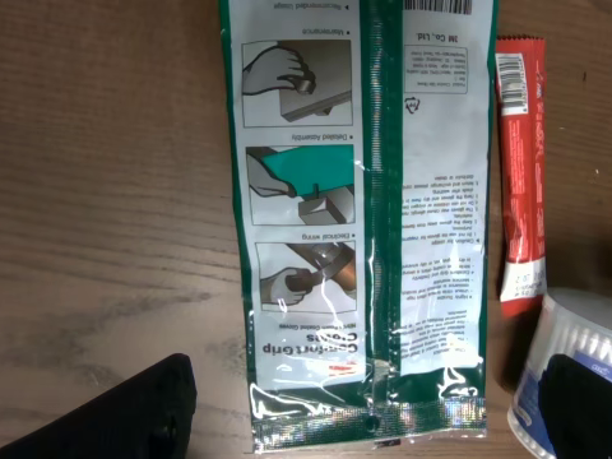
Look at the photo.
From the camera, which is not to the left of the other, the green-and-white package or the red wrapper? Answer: the red wrapper
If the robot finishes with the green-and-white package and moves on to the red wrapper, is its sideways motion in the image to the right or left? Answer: right
